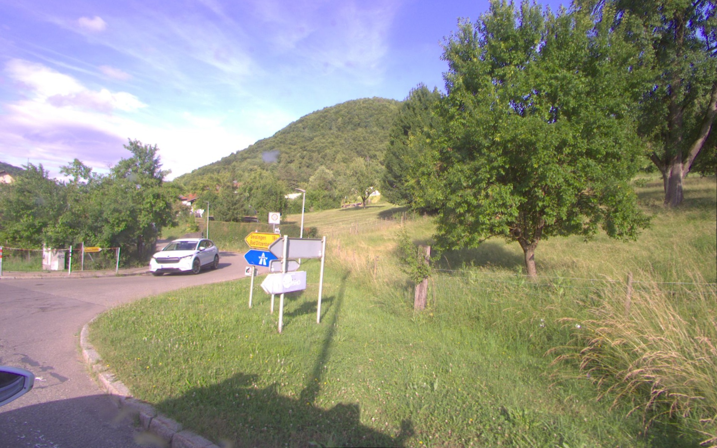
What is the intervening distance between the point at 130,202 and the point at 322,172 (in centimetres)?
6102

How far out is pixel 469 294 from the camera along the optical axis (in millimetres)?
8736

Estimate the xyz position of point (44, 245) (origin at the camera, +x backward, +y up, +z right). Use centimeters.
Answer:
(-1753, -67, -1502)

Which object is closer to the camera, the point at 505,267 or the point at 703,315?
the point at 703,315

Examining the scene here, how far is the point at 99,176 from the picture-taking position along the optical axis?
718 inches

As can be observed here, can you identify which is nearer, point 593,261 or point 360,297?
point 360,297

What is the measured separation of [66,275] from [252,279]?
7.57 m

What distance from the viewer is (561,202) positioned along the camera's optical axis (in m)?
10.0

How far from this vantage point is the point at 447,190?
10618 millimetres

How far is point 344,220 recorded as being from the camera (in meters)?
44.5

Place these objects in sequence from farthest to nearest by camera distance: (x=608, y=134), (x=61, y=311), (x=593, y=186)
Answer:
(x=593, y=186) > (x=608, y=134) > (x=61, y=311)

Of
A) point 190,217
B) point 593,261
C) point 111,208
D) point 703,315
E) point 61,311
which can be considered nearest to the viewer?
point 703,315

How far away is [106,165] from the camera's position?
18851mm

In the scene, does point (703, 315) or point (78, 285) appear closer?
point (703, 315)

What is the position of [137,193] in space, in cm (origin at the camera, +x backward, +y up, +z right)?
(-1841, 181, -1113)

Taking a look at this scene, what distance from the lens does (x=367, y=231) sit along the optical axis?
32.7 meters

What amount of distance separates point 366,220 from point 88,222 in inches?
1135

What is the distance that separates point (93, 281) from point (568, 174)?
15.1 m

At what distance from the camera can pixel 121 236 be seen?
18.0m

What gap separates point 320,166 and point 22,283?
222 ft

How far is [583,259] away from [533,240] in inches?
180

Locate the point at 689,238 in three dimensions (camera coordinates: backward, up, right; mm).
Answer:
(-13944, -281, 12555)

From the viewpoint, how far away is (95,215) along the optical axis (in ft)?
56.5
